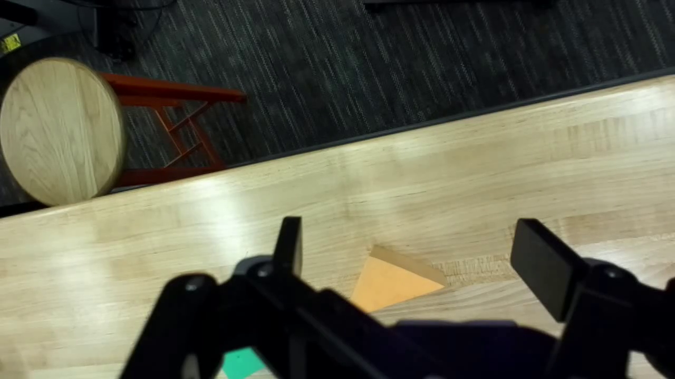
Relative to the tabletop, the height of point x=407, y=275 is 3.9 cm.
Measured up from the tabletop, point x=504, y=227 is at 0.0 cm.
